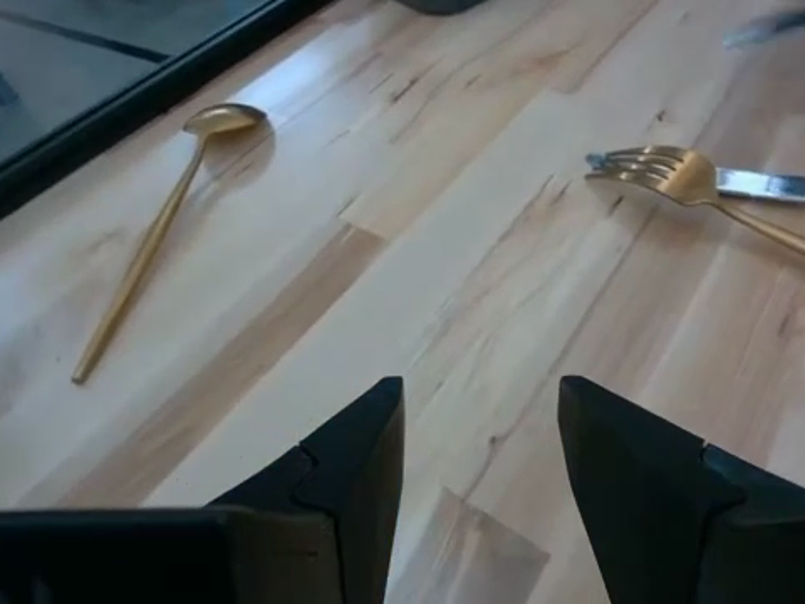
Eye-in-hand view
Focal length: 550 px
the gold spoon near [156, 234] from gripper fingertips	247 mm.
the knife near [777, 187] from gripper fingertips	214 mm.
